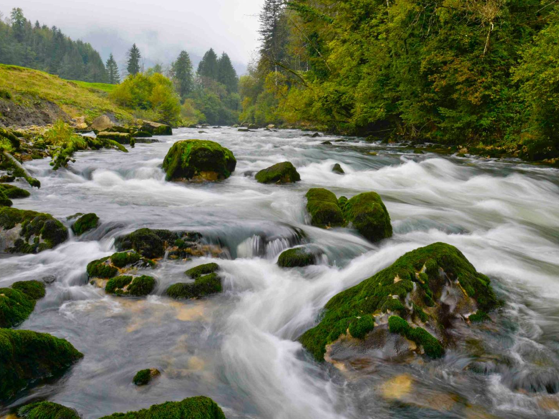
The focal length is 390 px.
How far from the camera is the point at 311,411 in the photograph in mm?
3350

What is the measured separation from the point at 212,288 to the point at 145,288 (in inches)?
34.4

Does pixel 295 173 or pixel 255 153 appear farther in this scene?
pixel 255 153

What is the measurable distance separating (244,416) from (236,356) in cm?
94

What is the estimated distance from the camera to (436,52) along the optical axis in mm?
17929

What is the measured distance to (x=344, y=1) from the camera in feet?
84.0

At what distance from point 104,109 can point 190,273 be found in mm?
52788

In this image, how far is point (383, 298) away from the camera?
157 inches

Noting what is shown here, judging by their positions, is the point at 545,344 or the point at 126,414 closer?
the point at 126,414

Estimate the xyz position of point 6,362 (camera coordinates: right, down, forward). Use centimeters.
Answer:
(-208, 118, 317)

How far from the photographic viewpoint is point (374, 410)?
3.20 m

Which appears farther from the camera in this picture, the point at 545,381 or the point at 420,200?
the point at 420,200

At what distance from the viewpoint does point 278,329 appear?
485cm

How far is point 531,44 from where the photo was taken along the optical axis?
604 inches

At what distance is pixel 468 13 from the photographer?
56.9ft

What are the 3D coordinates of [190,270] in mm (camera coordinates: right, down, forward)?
(-1289, 894, 5810)

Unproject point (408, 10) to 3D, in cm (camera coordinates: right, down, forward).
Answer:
(641, -992, 1882)

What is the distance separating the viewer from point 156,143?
23567 mm

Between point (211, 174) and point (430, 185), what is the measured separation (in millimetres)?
7303

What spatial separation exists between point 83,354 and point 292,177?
29.8ft

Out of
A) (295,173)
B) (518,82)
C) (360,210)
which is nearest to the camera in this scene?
(360,210)

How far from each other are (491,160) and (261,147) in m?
11.6

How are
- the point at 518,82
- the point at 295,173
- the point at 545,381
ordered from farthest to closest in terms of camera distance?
1. the point at 518,82
2. the point at 295,173
3. the point at 545,381
